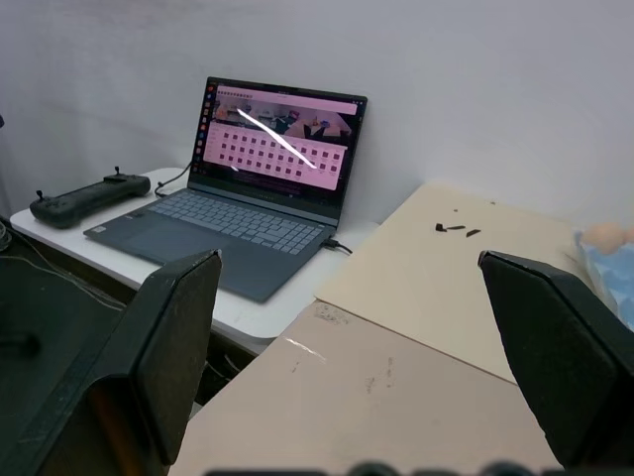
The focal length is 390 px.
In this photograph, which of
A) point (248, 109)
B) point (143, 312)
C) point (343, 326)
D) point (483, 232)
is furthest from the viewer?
point (248, 109)

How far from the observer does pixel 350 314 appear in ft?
1.19

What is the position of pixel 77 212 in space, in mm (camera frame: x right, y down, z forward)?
(-395, -45, 644)

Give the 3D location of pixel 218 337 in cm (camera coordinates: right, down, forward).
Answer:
(-11.8, 11.8, 47.1)

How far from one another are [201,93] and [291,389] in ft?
2.36

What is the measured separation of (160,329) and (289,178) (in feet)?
2.12

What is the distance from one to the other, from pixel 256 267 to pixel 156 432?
1.596 ft

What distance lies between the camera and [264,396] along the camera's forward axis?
274mm

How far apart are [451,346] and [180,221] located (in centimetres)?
48.8

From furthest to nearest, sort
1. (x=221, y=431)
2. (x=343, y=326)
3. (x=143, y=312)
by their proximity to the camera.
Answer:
(x=343, y=326)
(x=221, y=431)
(x=143, y=312)

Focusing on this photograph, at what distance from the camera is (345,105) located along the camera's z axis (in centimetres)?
66.4

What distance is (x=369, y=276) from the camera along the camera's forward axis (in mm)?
416

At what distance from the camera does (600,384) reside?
6.2cm

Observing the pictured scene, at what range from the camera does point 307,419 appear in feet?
0.86

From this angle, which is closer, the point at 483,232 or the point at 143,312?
the point at 143,312

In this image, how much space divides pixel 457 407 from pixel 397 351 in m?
0.06

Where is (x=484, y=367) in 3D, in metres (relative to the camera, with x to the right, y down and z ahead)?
(0.138, 0.105, 0.318)

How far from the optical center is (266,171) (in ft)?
2.35

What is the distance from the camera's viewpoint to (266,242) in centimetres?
61.4

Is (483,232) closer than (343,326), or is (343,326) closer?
(343,326)

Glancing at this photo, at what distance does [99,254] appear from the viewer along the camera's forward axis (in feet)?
1.90

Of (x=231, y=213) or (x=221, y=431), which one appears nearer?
(x=221, y=431)

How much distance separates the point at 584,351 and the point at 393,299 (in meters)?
0.32
